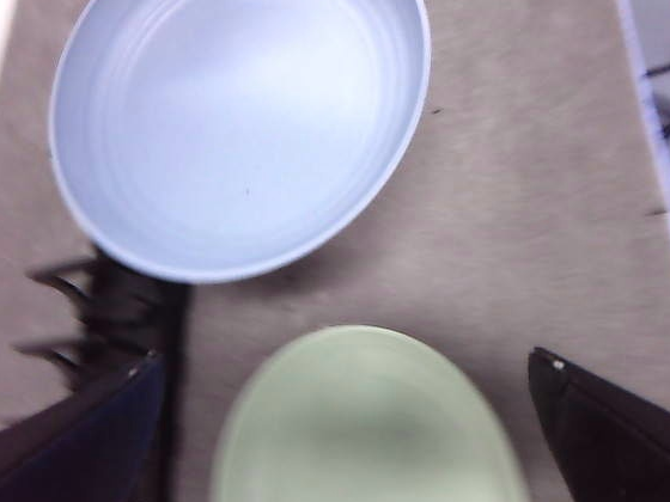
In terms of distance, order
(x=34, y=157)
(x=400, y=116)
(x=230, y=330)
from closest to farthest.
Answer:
(x=400, y=116)
(x=230, y=330)
(x=34, y=157)

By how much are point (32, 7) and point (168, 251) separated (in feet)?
2.337

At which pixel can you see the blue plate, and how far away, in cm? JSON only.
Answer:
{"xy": [237, 116], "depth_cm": 31.2}

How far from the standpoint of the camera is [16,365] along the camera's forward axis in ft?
1.851

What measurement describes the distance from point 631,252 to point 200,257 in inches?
9.11

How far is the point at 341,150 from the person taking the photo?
304 millimetres

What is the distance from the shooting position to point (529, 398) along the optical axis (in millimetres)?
299

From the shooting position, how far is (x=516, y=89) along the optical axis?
1.186 feet

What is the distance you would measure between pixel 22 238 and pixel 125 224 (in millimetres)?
422

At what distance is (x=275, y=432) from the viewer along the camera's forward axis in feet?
1.239

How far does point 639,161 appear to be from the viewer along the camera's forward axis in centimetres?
30.8

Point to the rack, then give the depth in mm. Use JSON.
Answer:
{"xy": [111, 317], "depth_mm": 455}

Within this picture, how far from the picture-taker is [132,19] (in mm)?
315

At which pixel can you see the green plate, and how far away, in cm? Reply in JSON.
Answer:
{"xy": [369, 442], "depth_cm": 33.8}

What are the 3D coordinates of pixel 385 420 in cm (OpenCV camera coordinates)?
(3.2, 10.6, 33.7)

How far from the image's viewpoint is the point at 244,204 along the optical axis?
302 mm

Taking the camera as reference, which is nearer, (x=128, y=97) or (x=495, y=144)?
(x=128, y=97)

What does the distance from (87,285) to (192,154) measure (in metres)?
0.240

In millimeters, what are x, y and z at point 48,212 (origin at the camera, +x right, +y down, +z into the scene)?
(-317, -43, 614)
